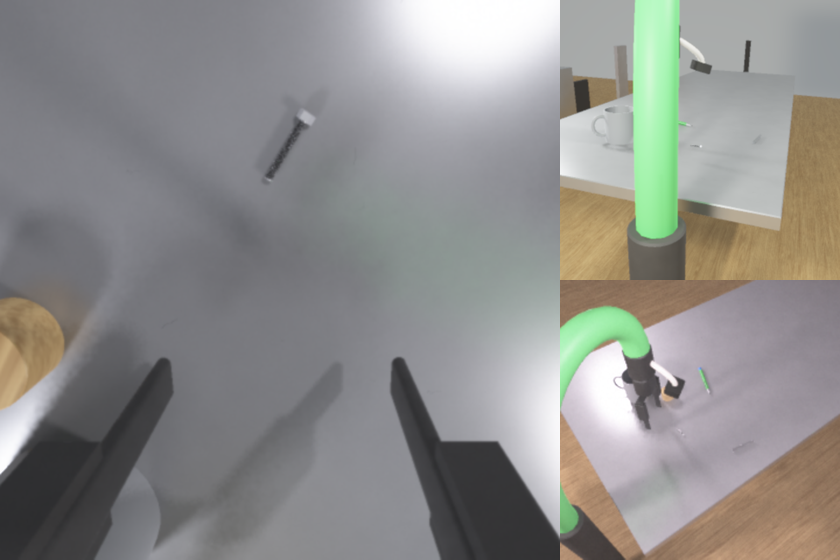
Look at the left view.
Is distance camera to the bolt near x=298, y=130 smaller than 0.1 m? Answer: No
How far back from the lens is point x=145, y=253? Answer in m. Round it. Answer: Around 0.21 m
does point x=492, y=297 exceed 0.52 m in distance from the camera Answer: No
How far does the camera sit from point x=120, y=496? Answer in m. Round it. Answer: Around 0.22 m
Now find how far point x=131, y=199 is from the bolt near x=298, y=130. Answer in m. Round it. Answer: Around 0.08 m
